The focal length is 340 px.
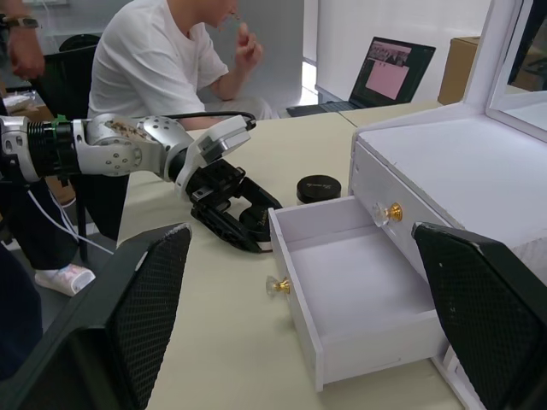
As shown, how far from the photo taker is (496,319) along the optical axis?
0.224 feet

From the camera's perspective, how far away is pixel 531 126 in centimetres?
26.4

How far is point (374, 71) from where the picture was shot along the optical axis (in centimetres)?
107.7

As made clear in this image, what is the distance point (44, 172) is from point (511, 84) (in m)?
0.440

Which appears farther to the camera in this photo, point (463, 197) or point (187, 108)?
point (187, 108)

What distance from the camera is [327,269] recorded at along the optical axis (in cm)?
31.0

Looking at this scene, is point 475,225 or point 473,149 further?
point 473,149

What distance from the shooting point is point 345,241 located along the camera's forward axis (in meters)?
0.328

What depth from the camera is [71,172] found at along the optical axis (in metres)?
0.348

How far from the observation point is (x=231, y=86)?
103.3 cm

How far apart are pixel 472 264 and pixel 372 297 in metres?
0.217

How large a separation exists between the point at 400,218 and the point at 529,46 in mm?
176

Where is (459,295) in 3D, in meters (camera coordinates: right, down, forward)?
(0.046, 0.023, 0.082)

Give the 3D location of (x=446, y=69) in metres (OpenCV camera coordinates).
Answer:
(0.344, -0.264, 0.659)

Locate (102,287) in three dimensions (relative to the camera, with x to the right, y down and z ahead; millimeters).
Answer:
(-32, 16, 63)

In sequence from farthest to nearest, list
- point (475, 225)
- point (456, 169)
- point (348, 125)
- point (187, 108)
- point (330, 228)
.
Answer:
point (187, 108) > point (348, 125) > point (330, 228) > point (456, 169) > point (475, 225)

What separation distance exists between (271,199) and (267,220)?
0.033m

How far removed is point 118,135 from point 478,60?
34.5 centimetres

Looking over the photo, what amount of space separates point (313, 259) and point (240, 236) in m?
0.074

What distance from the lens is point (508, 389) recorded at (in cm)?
6.6

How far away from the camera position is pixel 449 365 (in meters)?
0.222

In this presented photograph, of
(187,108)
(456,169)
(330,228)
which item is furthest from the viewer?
(187,108)

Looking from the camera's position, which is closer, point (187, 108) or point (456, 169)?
point (456, 169)
